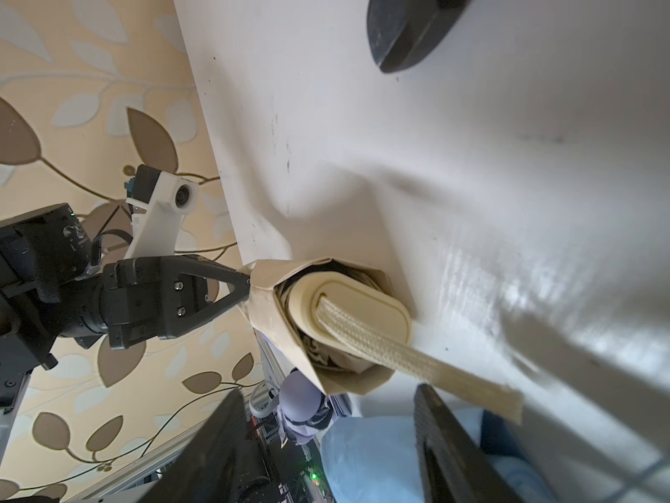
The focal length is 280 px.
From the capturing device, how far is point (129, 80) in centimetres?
40.6

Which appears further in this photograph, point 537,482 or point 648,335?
point 537,482

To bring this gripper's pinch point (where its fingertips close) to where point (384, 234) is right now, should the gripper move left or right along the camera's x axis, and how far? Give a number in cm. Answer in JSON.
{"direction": "right", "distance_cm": 2.6}

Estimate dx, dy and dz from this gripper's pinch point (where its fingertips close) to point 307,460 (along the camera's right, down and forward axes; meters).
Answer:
(-0.043, 0.276, 0.378)

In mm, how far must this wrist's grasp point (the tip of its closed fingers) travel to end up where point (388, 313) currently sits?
45

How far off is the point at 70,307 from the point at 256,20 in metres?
0.28

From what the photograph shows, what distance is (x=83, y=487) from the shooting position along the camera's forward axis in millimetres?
663

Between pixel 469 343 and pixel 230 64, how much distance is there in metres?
0.26

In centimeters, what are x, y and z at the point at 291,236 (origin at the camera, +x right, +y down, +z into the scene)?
(-3.6, -1.2, 23.0)

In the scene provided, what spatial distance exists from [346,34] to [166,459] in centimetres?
99.9

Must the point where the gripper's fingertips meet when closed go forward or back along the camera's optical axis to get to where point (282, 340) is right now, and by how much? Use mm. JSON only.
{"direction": "forward", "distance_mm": 54}

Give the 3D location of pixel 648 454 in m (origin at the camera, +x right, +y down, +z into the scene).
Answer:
(0.075, 0.046, 0.073)

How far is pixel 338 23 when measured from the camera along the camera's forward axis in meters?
0.11

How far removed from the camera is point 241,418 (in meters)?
0.10

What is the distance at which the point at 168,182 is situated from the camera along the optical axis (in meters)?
0.26

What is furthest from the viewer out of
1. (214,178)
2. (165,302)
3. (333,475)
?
(214,178)

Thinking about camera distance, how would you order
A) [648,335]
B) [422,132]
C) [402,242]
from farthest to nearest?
[402,242]
[422,132]
[648,335]

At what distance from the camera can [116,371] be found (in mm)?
585

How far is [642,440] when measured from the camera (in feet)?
0.24

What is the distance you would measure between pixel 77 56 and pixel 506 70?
541 millimetres

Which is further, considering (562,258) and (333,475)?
(333,475)

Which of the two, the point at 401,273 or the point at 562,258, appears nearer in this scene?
the point at 562,258

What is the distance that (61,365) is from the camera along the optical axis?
1.698ft

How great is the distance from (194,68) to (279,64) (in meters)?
0.29

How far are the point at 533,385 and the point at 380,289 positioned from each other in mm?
68

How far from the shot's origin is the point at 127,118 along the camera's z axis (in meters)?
0.42

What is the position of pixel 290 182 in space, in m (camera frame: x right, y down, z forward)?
(-0.032, -0.046, 0.197)
